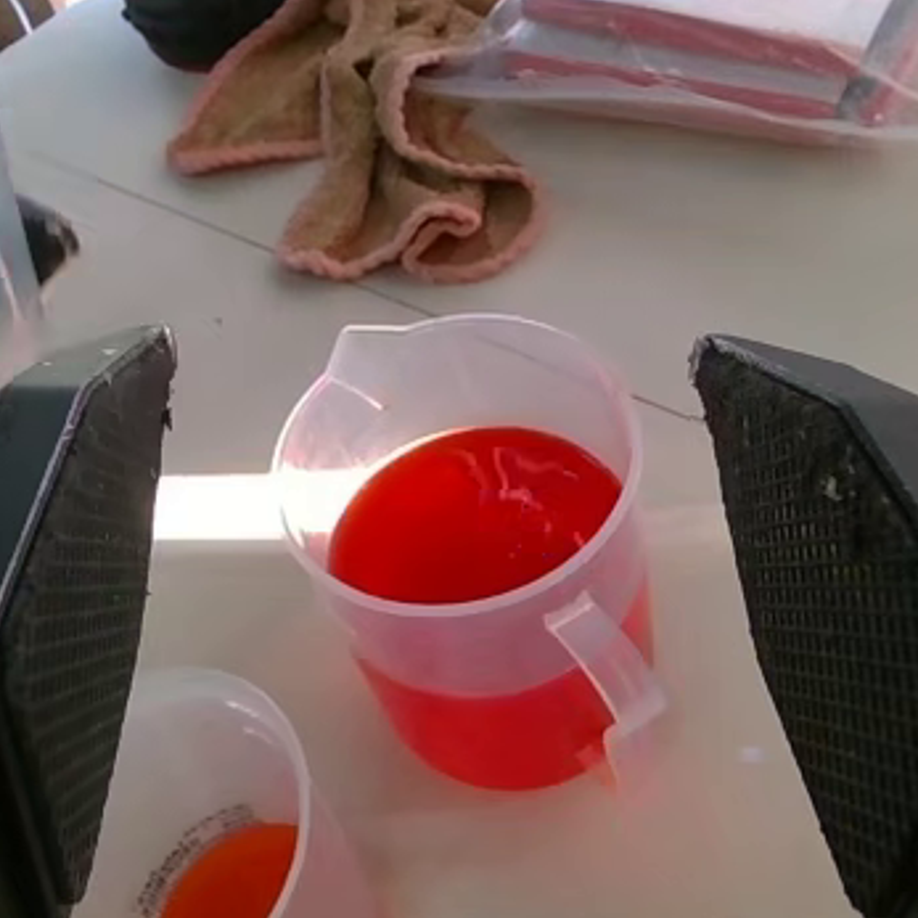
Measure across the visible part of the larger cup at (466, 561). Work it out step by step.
Actual span ~ 13.1 cm
Edges: (443, 320), (488, 786)
Apparent span = sqrt((488 - 443)**2 + (786 - 320)**2) = 468 px
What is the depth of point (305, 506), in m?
0.279
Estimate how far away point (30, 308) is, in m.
0.162
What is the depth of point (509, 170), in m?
0.487
